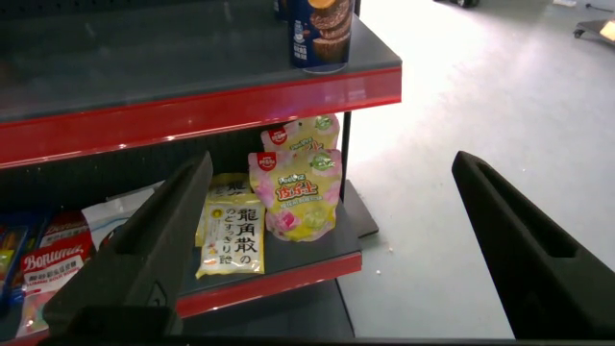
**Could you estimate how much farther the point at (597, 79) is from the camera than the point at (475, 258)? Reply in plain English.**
0.846 metres behind.

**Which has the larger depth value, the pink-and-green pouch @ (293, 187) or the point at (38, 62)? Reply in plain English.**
It would be the pink-and-green pouch @ (293, 187).

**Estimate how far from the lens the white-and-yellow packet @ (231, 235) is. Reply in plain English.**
Somewhere near 0.656 metres.

